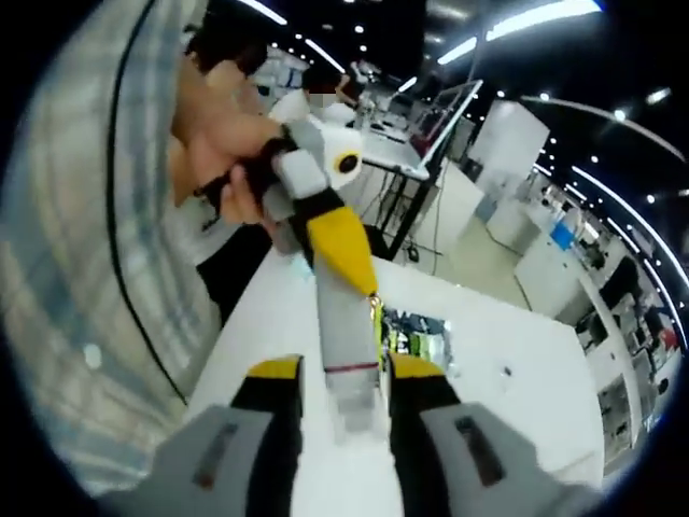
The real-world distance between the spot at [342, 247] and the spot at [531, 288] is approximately 290.8 centimetres.
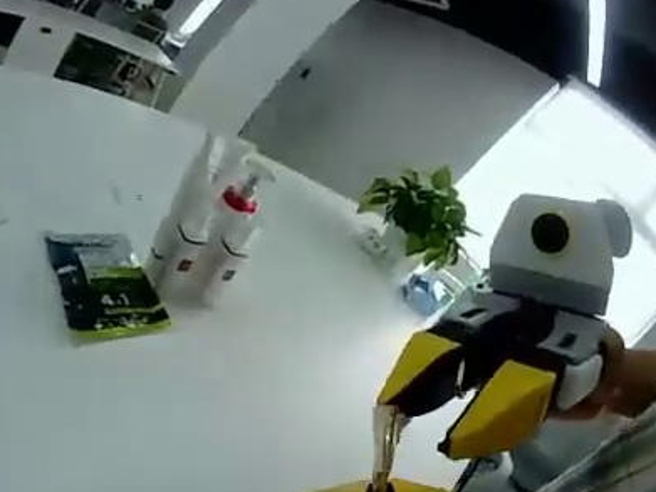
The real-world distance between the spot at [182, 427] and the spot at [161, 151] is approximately 62.0 centimetres.
